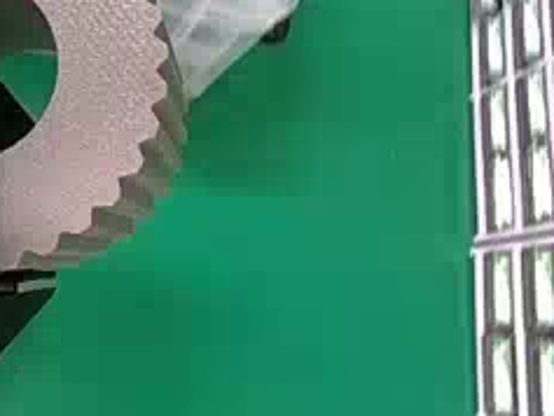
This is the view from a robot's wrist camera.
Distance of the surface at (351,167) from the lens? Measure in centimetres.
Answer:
46.8
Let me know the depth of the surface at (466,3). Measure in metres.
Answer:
0.598
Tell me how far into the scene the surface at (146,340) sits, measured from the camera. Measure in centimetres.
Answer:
34.8
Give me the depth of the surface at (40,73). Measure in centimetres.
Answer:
34.5
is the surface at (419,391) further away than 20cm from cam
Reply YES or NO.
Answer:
YES
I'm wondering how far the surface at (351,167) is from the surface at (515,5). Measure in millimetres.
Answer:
256
